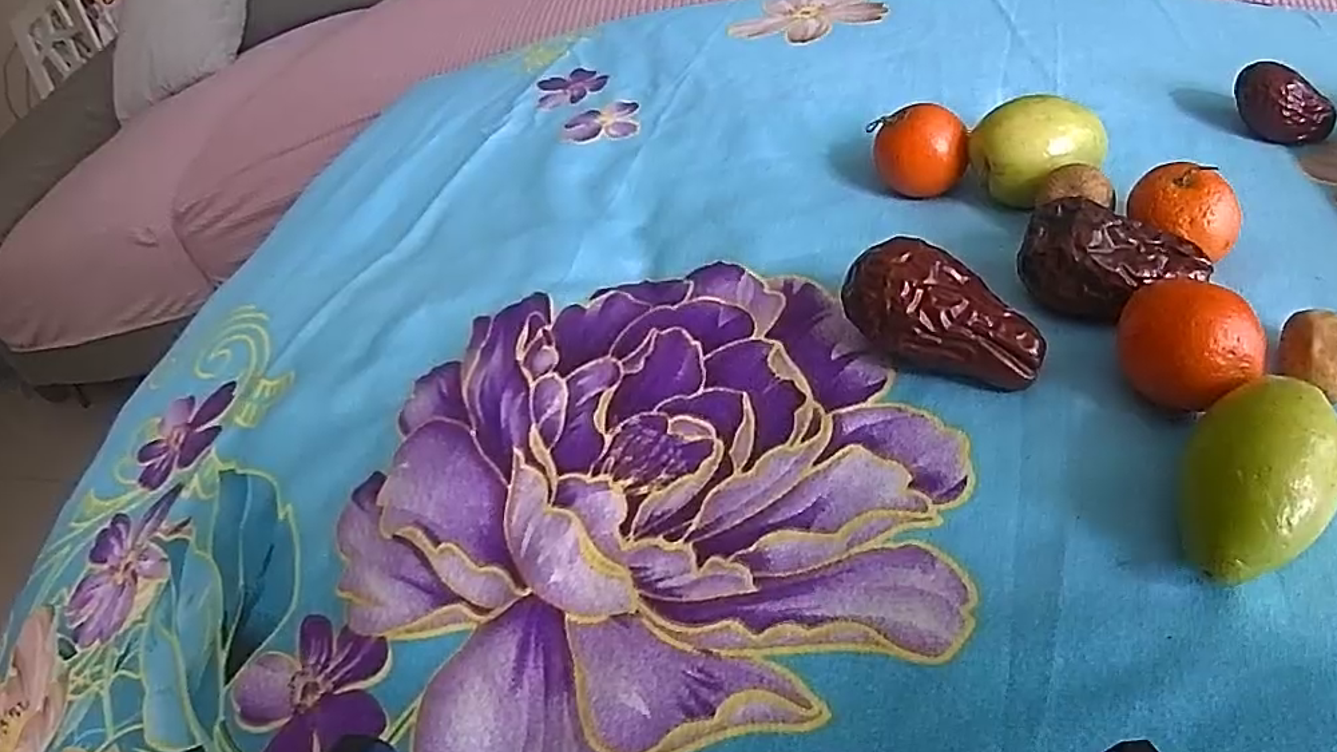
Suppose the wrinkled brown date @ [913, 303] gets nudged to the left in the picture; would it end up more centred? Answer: Yes.
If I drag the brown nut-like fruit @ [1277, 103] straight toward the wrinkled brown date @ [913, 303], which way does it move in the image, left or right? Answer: Left.
